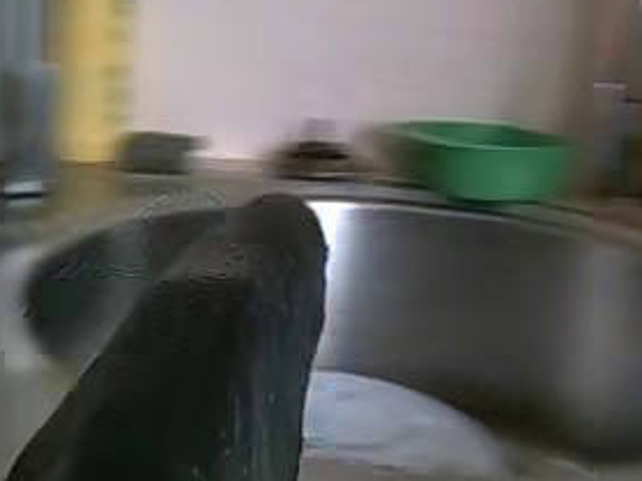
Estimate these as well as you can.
Q: Let me know the depth of the plate near (390, 429). I need it in cm. Reply in plain English.
A: Seen from the camera, the plate near (390, 429) lies at a depth of 60.6 cm.
Q: Tell me if the spot at (353, 97) is farther away than the spot at (617, 288).
A: yes
Q: Estimate the distance between the camera and the spot at (26, 63). I need it in cm. Reply in plain English.
A: In this image, the depth of the spot at (26, 63) is roughly 56.3 cm.
